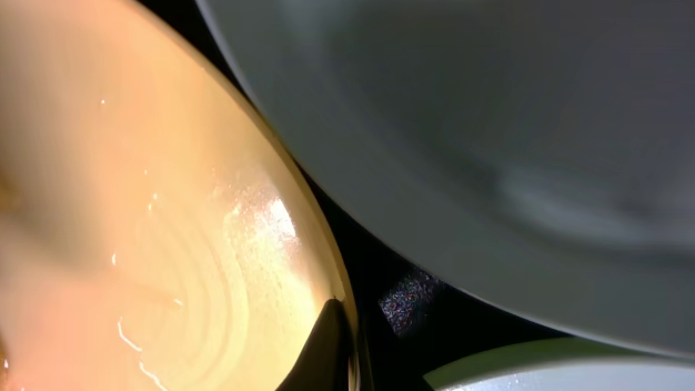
Operator: Camera distance of point (81, 117)? Use cm.
Robot: 10.4
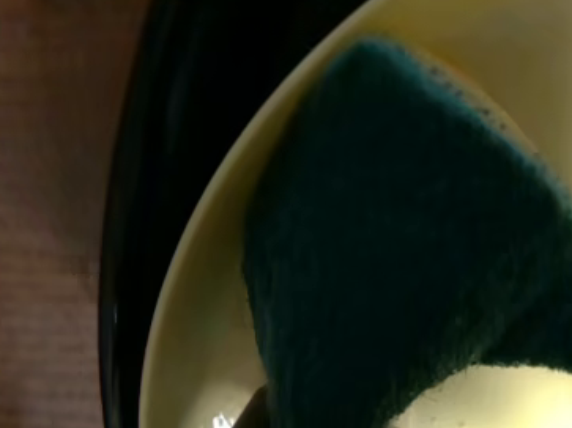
Operator: Camera distance of point (234, 235)? Use cm.
Robot: 9.8
